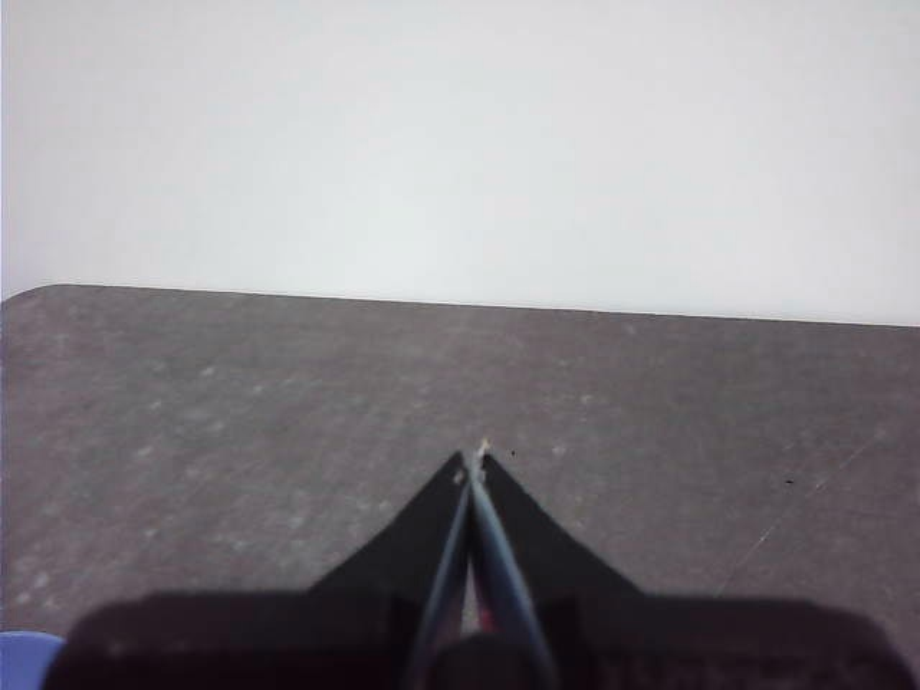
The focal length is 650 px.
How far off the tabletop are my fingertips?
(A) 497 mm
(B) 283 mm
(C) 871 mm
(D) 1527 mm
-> B
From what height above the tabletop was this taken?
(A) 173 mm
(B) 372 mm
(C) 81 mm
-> B
